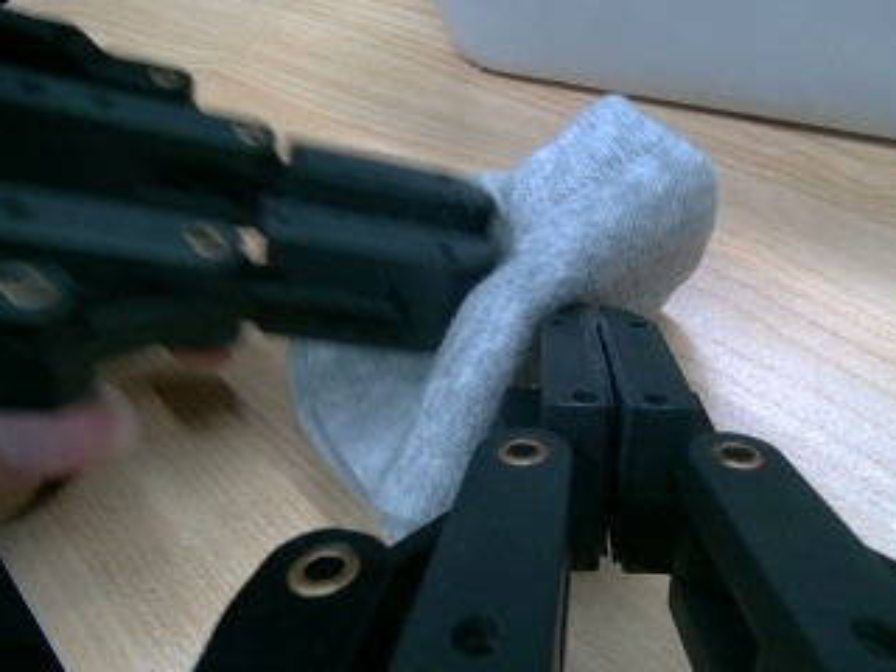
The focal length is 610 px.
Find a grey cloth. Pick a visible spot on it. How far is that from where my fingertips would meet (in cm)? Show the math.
Where the fingertips would meet: pixel (589, 382), depth ~ 11.2 cm
Grey cloth: pixel (606, 203), depth ~ 8.9 cm
Forward = object depth - fingertip depth = 8.9 - 11.2 = -2.3 cm
Right of the fingertips ~ 0.1 cm
Down from the fingertips ~ -2.8 cm
Distance = sqrt(forward**2 + right**2 + down**2) = sqrt((-2.3)**2 + 0.1**2 + (-2.8)**2) = 3.6 cm
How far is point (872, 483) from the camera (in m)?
0.11
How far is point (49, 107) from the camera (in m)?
0.09
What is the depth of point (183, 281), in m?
0.08
